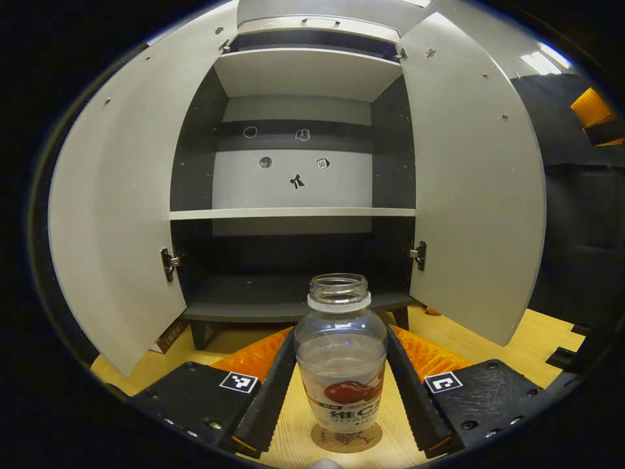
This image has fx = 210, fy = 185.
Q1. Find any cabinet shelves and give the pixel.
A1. (291,213)

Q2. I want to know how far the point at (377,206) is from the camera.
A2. 57.6 cm.

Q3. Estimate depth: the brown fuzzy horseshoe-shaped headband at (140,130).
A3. Not in view.

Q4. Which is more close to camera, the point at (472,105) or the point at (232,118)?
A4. The point at (472,105).

